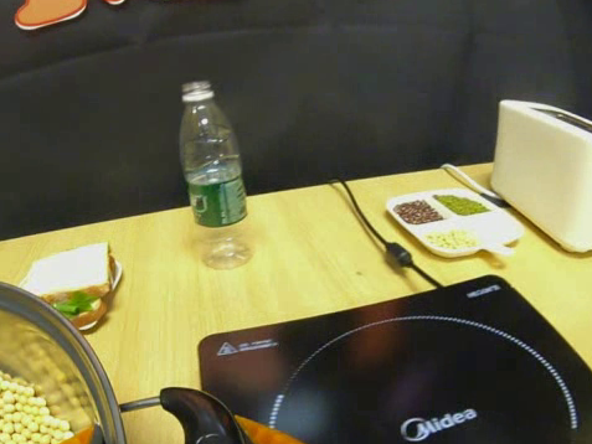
* **pixel x=109, y=283 ↔ the tabletop at pixel x=308, y=254 distance (cm):** 22.8
* **more remote of the tabletop at pixel x=308, y=254 and the cooktop at pixel x=432, y=416:** tabletop
* **the cooktop at pixel x=432, y=416 → the bottle at pixel x=214, y=174 length (cm):** 31.6
* **greater camera distance (the small tray at pixel x=454, y=221, the bottle at pixel x=214, y=174):** small tray
* **pixel x=26, y=366 z distance from camera (cm):** 16.0
* **closest to lens, pixel x=375, y=159 or the sandwich at pixel x=72, y=279:** sandwich at pixel x=72, y=279
* **measured depth of pixel x=109, y=283 (cm):** 36.8
* **pixel x=21, y=77 depth (cm):** 47.7
